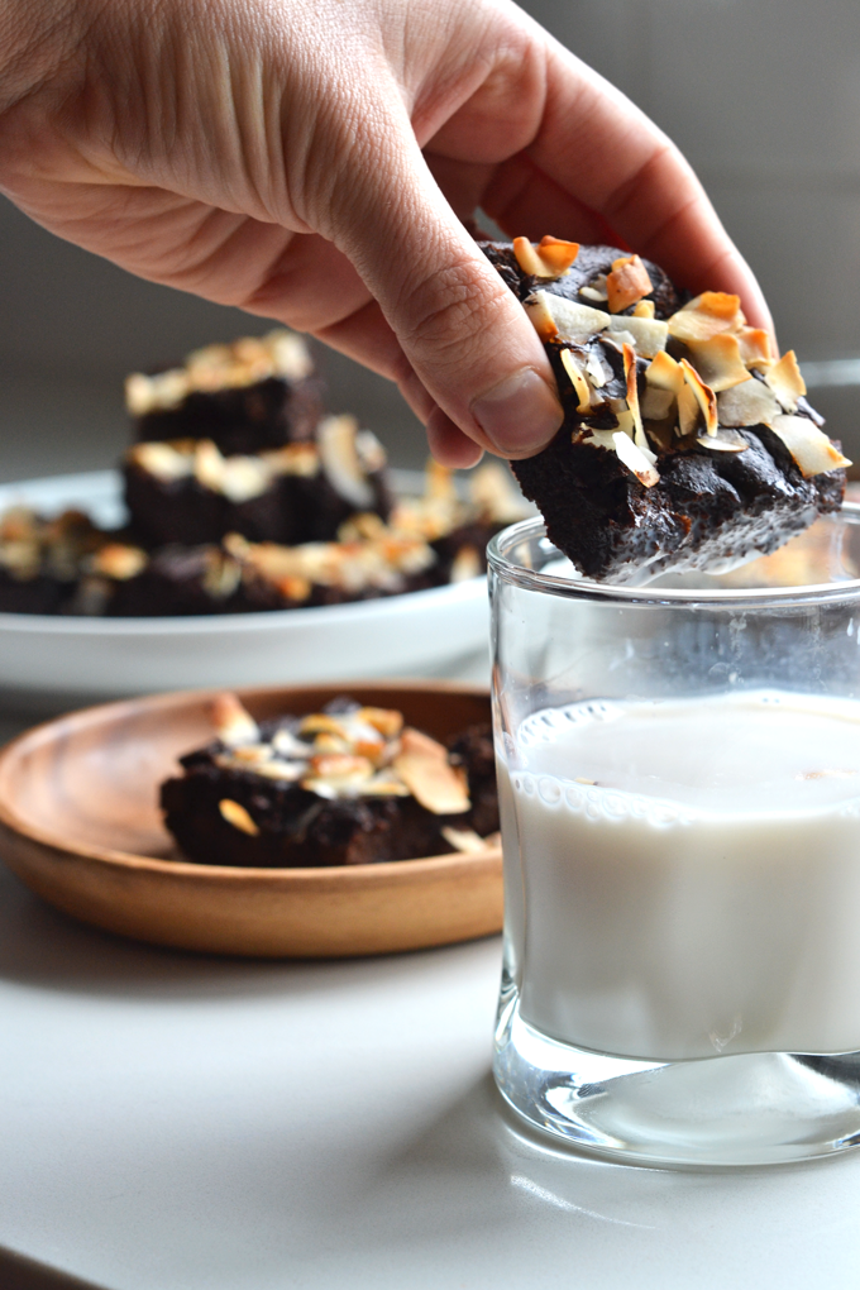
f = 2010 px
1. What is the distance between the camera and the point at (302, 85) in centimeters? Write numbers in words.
Thirty-three centimetres.
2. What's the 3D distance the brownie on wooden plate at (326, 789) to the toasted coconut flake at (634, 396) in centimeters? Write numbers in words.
Twelve centimetres.
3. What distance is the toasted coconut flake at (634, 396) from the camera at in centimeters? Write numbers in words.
Thirty-one centimetres.
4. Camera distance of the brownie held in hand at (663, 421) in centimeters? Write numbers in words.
Thirty-two centimetres.
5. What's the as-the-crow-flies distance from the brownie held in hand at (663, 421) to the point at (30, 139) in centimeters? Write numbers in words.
Thirteen centimetres.
